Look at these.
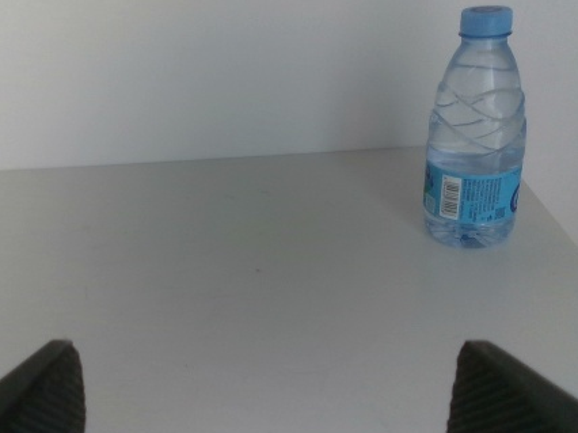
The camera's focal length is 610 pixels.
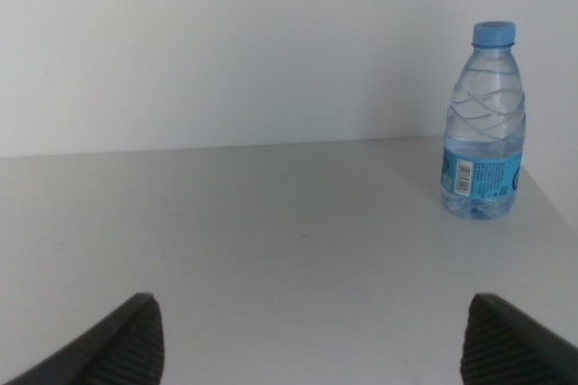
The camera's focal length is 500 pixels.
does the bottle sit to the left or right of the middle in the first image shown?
right
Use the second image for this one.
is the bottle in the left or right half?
right
